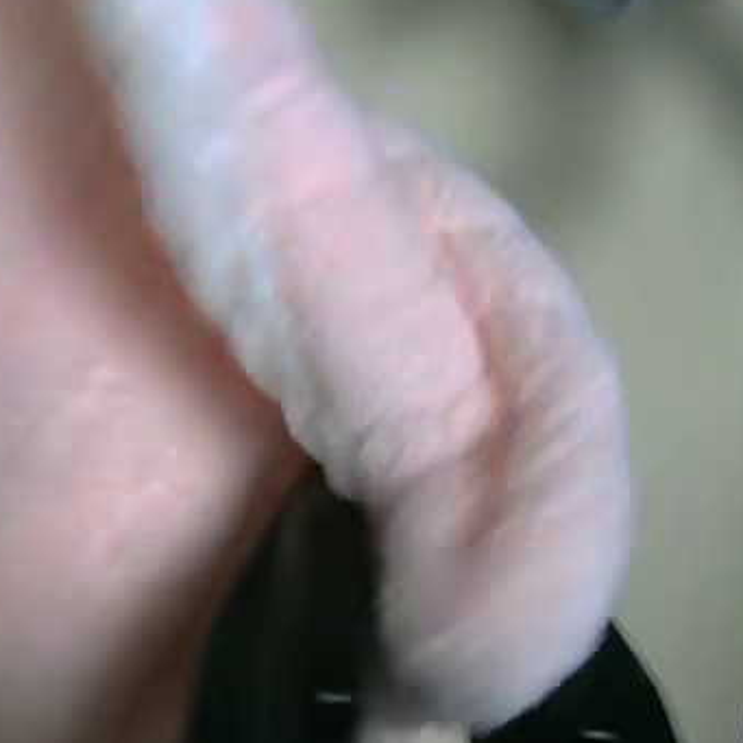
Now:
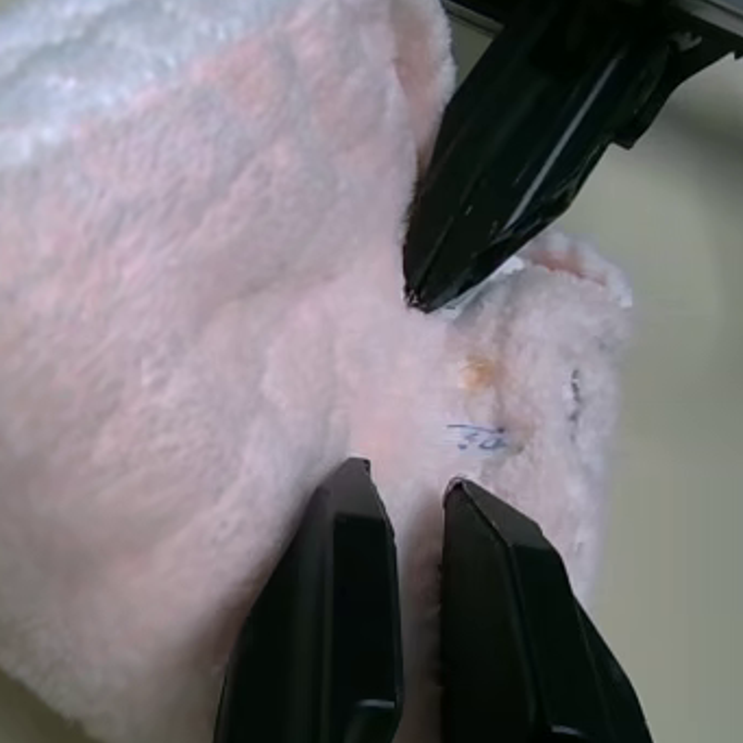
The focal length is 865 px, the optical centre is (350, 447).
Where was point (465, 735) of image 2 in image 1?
on the gripper
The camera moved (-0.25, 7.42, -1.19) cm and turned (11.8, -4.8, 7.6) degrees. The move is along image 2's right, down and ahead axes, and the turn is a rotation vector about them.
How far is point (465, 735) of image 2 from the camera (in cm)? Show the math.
Same point in image 1: it moves with the camera, so can't triangulate
Estimated depth ≈ 10.2 cm
